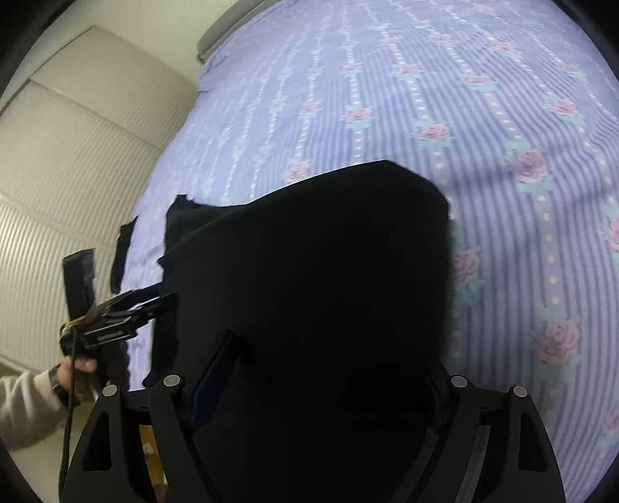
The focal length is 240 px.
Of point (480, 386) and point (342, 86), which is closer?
point (480, 386)

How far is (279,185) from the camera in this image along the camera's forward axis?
220 millimetres

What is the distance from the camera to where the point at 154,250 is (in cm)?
42.7

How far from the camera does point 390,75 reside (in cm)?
18.1

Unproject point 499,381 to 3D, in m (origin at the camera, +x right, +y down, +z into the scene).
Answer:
(0.098, 0.061, 0.085)

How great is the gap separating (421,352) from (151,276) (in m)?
0.480

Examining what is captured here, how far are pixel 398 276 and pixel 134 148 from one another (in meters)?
2.094

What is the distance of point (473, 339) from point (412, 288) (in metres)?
0.045

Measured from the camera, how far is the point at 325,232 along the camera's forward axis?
5.06 inches

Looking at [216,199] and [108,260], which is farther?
[108,260]

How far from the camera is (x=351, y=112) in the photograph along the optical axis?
0.195m

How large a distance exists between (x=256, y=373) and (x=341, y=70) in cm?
34.3

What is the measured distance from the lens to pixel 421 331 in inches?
4.09

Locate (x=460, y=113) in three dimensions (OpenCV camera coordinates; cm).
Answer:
(11.3, -11.6, 12.8)

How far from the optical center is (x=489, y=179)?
111mm

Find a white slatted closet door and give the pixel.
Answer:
[77, 173]

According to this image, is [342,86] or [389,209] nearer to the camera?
[389,209]

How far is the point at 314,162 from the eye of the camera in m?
0.204
